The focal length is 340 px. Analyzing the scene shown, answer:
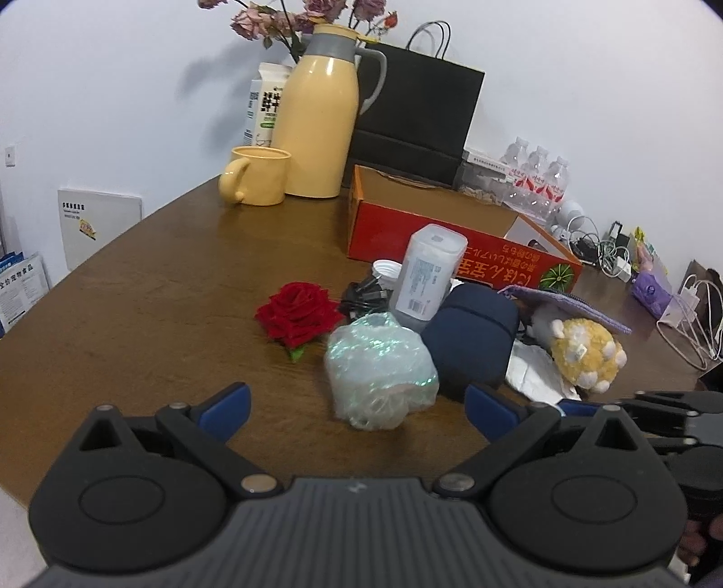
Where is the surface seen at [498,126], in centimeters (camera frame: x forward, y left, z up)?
(69.4, -34.0, 42.6)

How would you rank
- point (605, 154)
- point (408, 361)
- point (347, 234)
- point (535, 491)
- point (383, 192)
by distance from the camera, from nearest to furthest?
1. point (535, 491)
2. point (408, 361)
3. point (347, 234)
4. point (383, 192)
5. point (605, 154)

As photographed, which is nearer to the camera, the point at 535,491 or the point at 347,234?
the point at 535,491

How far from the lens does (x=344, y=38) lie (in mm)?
431

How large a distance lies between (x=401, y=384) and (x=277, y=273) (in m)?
0.200

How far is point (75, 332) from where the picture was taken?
20.2 centimetres

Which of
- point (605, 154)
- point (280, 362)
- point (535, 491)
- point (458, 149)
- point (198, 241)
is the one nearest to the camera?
point (535, 491)

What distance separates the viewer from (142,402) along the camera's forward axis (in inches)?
6.98

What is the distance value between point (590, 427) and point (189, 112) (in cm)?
95.4

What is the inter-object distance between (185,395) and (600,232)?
1073 mm

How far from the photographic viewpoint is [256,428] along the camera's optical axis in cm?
18.9

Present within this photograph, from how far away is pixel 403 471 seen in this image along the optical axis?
0.185 meters

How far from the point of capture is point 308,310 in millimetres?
242

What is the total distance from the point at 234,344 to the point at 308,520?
0.211 metres

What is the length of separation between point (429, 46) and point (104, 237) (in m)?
1.104

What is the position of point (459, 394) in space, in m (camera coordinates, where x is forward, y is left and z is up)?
(0.230, -0.072, -0.068)

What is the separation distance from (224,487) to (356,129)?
2.268ft

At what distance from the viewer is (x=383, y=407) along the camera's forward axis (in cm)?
18.0

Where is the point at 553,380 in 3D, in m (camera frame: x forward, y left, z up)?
(0.263, -0.176, -0.072)

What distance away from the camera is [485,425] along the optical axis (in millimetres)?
118

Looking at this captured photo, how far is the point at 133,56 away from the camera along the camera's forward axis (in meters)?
0.585

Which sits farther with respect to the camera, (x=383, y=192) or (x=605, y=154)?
(x=605, y=154)

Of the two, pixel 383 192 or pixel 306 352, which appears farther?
pixel 383 192
